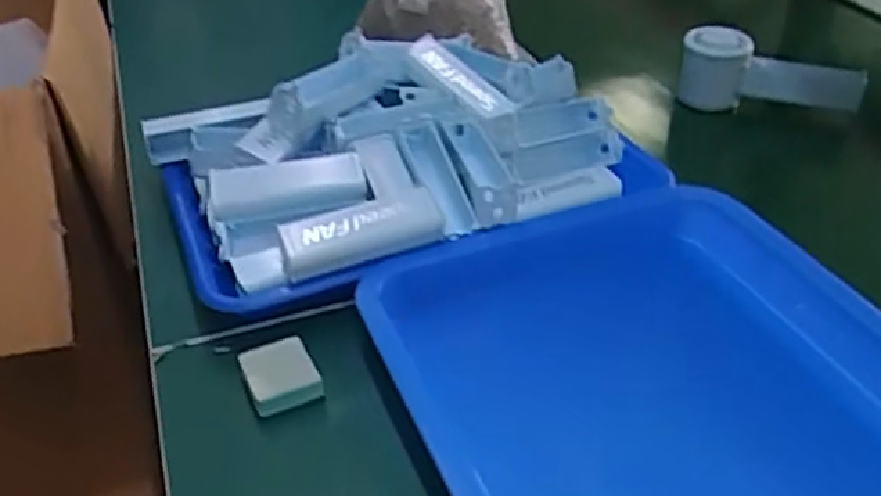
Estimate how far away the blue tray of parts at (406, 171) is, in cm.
62.0
